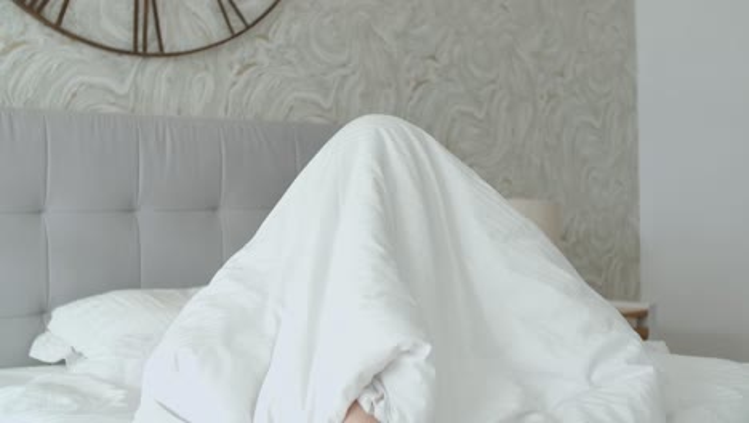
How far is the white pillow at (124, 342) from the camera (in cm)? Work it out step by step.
Opposite edges: (30, 355), (199, 288)
Actual size ~ 40.9 cm
Size in the image = sqrt((199 - 30)**2 + (355 - 288)**2) = 182 px
Focal length ~ 840 px
Depth = focal length * actual size / size in the image = 840 * 40.9 / 182 = 188.8 cm
